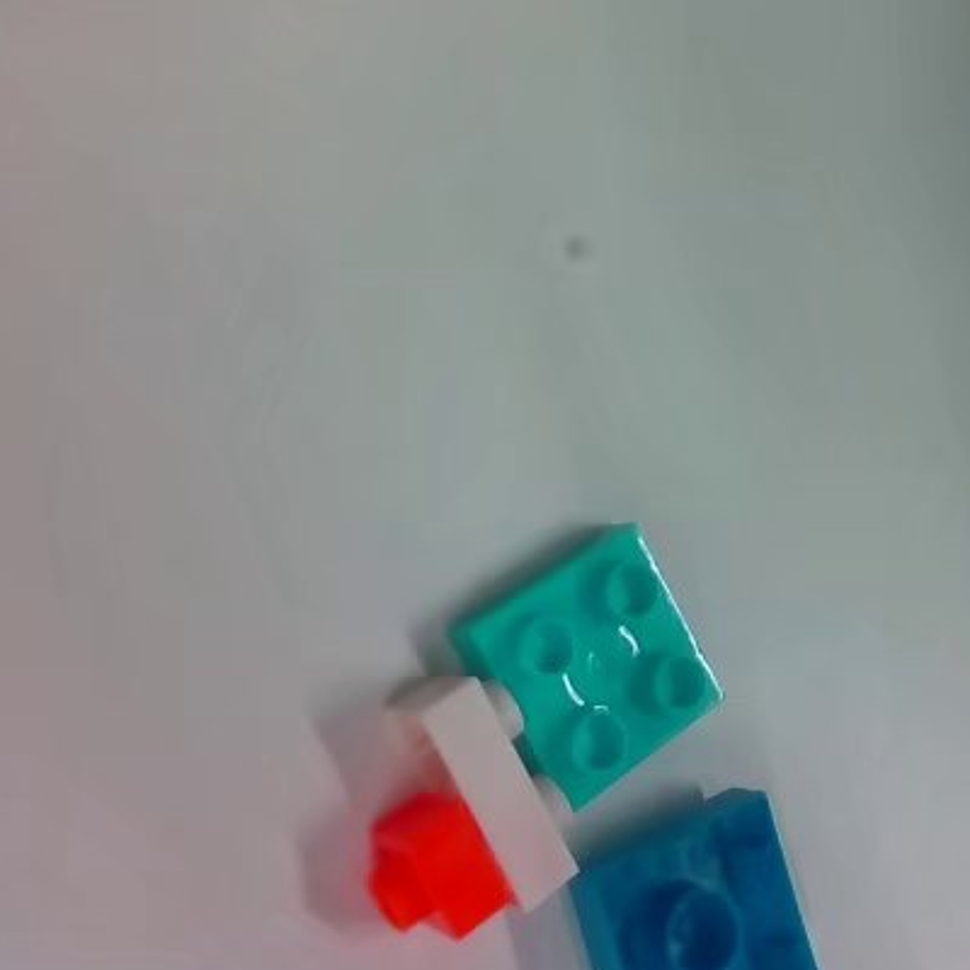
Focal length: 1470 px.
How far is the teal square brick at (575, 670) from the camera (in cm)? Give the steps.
Actual size: about 2.8 cm
Endpoints: (521, 708), (675, 602)
Apparent size = sqrt((675 - 521)^2 + (708 - 602)^2) = 187 px
Distance from the camera = focal length * actual size / apparent size = 1470 * 2.8 / 187 = 22.0 cm
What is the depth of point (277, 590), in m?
0.201
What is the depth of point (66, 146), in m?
0.195
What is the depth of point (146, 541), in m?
0.193
